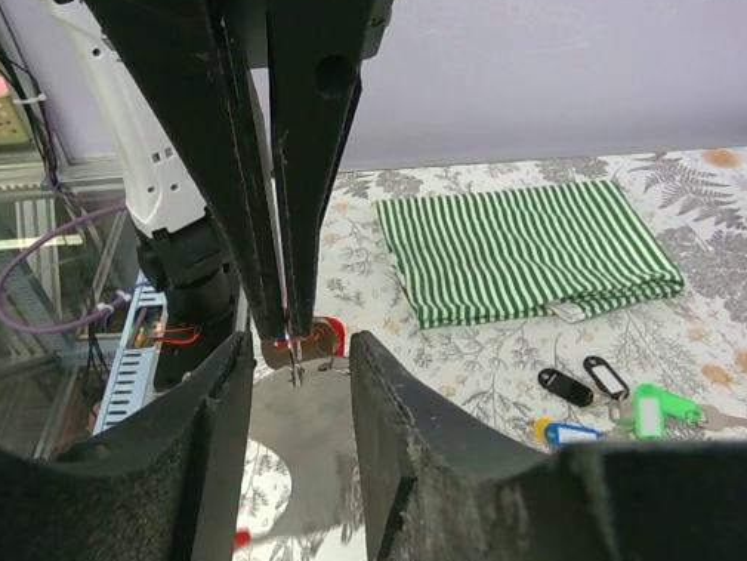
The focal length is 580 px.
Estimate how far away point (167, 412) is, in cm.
9.2
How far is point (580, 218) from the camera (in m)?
0.65
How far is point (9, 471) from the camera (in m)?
0.03
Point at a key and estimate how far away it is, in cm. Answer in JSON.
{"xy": [716, 419], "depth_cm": 47.4}
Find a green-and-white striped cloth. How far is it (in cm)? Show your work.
Position in the image: (485, 256)
Opposite edges: (394, 266), (657, 242)
Span in the image = sqrt((657 - 394)**2 + (266 - 242)**2) = 264 px
Real span ~ 27.3 cm
Distance from the camera = focal length * real span / span in the image = 580 * 27.3 / 264 = 60.0 cm
